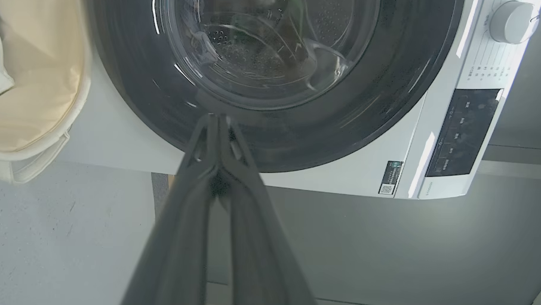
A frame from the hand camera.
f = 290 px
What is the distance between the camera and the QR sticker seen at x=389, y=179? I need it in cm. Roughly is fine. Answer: 50 cm
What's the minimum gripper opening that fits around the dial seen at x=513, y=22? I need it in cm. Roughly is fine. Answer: 6 cm
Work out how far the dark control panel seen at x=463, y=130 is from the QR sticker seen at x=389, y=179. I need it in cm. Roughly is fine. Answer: 14 cm
